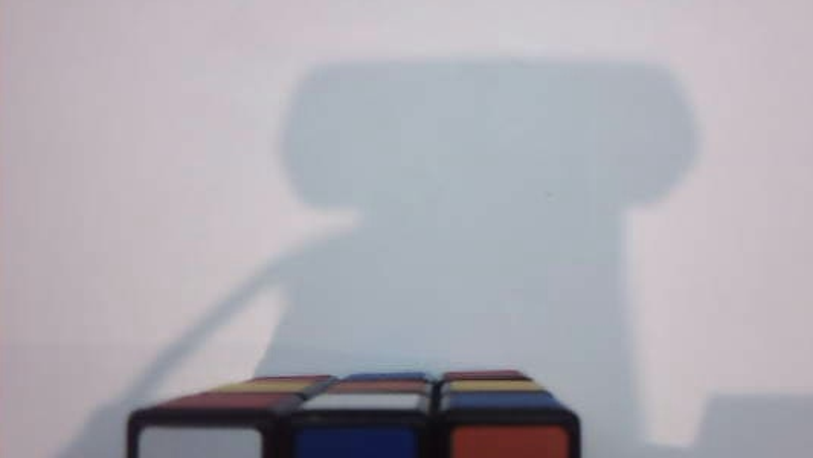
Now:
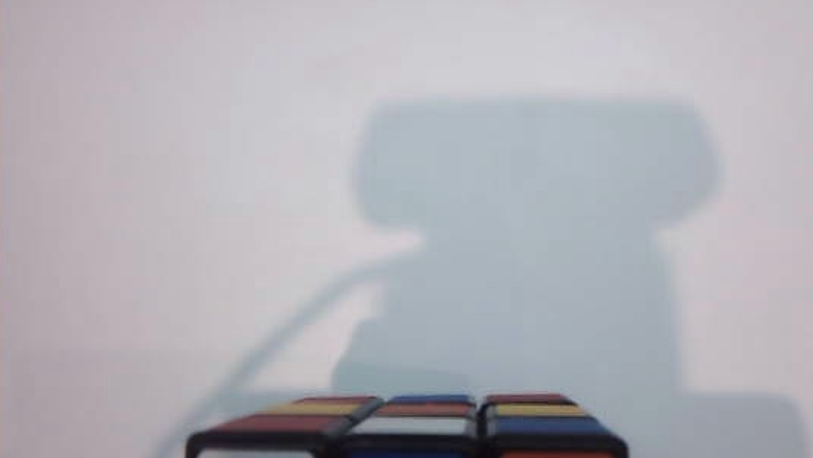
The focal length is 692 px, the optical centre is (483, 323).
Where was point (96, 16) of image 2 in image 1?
out of view
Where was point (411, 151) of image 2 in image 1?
[343, 118]
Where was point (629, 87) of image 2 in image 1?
[584, 46]
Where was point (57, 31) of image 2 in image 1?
out of view
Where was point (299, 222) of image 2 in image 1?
[220, 197]
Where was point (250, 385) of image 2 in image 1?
[171, 378]
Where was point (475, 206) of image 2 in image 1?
[415, 180]
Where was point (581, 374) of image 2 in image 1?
[534, 362]
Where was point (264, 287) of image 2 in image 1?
[183, 270]
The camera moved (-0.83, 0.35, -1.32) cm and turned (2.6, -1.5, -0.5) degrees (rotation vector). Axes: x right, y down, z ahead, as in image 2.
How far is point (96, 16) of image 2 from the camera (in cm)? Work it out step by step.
Same point in image 1: out of view, so can't triangulate
Depth ≈ 16.2 cm
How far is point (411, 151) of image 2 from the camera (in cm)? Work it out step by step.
Same point in image 1: (343, 118)
Lens distortion: small
Corrected for the turn = (343, 118) rotated by (-2.6, 1.5, 0.5) degrees = (365, 152)
Disparity in x = 365 - 411 = -46 px
Pixels from centre = 365 - 483 = -118 px
Depth = (focal length * move right - pixels from centre * move ahead) / disparity = (692 * (-0.83) - (-118) * (-1.32)) / (-46) = (-574.36 - 155.76) / (-46) = -730.12 / (-46) = 15.9 cm
